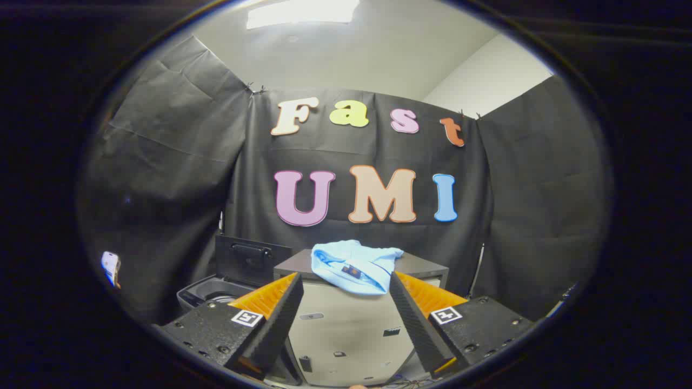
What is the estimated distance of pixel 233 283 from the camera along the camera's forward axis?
50.4cm

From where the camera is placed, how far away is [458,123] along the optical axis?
2.985 ft

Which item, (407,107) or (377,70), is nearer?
(407,107)

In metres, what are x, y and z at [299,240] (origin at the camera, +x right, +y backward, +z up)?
(-0.245, -0.801, -0.213)

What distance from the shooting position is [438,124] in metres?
0.899

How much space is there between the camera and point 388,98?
0.921m

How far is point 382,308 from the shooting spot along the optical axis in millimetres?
303

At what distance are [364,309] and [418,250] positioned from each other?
0.583 meters

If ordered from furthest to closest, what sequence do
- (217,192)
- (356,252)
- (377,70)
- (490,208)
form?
(377,70) → (490,208) → (217,192) → (356,252)

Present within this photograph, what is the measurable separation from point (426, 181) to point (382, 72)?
1.274m

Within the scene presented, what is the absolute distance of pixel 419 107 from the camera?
0.916 metres

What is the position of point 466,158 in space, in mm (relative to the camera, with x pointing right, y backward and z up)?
(699, -878, 299)

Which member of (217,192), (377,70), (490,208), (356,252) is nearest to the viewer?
(356,252)

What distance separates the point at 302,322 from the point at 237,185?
78.5 cm

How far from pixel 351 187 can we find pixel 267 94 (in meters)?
0.939

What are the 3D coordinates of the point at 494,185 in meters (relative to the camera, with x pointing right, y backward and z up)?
(0.864, -0.797, 0.114)

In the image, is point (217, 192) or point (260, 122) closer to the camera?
point (217, 192)

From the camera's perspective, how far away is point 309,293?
302 millimetres

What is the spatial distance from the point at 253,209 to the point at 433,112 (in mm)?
1245

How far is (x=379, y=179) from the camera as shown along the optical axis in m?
0.824

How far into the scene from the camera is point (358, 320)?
29.7 cm

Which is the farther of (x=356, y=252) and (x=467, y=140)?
(x=467, y=140)

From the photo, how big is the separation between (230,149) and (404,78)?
5.292 feet
